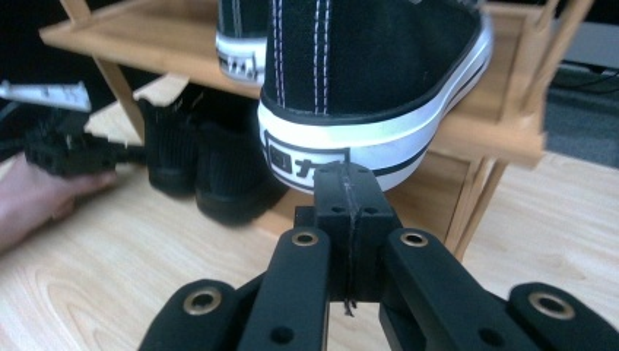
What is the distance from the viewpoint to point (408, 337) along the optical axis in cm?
6.8

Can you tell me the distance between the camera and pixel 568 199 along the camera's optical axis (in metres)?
0.372

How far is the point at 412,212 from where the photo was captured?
36.6cm

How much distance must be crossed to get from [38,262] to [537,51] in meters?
0.525

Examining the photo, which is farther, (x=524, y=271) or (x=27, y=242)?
(x=27, y=242)

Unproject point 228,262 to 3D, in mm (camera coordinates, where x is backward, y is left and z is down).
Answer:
(-341, 87, 94)

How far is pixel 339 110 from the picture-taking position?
130 millimetres

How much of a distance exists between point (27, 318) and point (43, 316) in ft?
0.051

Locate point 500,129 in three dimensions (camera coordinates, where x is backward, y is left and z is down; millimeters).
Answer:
(-173, -105, -25)

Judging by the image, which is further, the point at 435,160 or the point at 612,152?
the point at 612,152

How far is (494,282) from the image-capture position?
0.306m

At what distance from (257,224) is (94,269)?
0.601 ft

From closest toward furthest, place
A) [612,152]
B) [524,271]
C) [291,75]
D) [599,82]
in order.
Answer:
1. [291,75]
2. [524,271]
3. [612,152]
4. [599,82]

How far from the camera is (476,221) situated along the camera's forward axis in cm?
20.4

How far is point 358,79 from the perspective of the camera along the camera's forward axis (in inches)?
5.47

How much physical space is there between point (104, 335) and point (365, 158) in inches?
12.20

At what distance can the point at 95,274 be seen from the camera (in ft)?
1.118

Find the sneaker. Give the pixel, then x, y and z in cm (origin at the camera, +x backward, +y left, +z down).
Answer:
[364, 87], at (-13.9, -2.4, -3.9)
